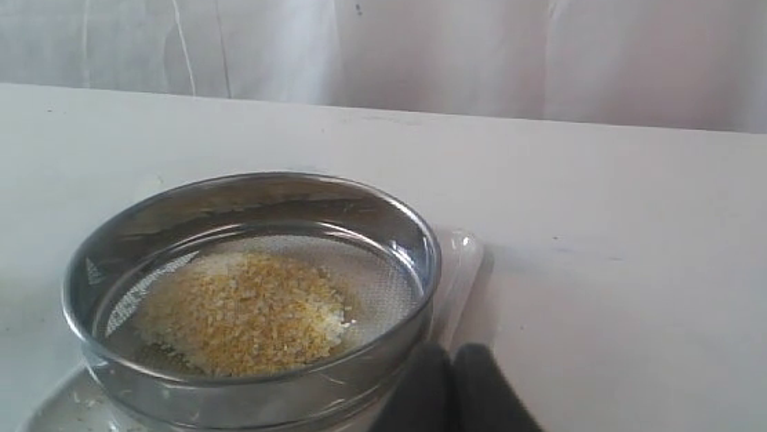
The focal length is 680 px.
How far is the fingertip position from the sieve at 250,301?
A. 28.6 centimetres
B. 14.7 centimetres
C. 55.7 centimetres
A.

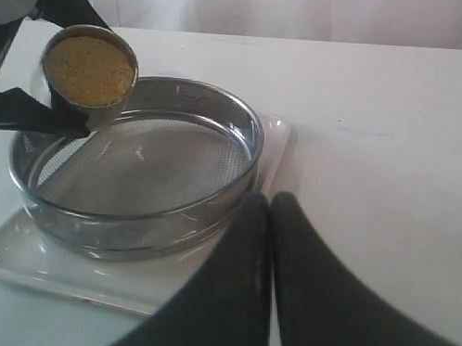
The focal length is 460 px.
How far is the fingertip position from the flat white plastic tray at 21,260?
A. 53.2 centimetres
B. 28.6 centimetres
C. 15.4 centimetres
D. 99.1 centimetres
B.

